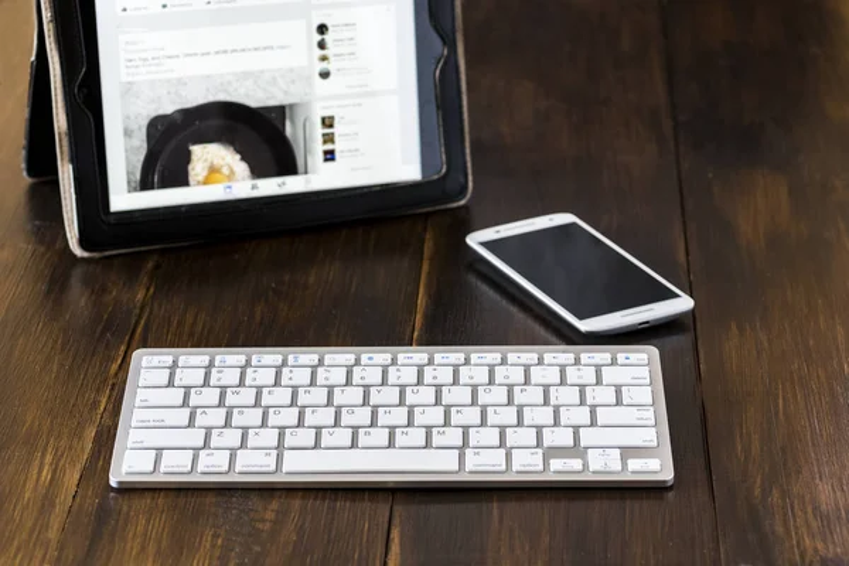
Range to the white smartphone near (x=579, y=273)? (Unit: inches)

41.5 inches

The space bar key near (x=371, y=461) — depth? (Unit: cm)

92.6 centimeters

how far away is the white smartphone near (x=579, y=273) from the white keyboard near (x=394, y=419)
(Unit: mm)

169 millimeters

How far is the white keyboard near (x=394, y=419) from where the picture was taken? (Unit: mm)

947 millimeters

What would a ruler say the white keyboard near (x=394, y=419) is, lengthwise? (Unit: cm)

28.6 centimeters

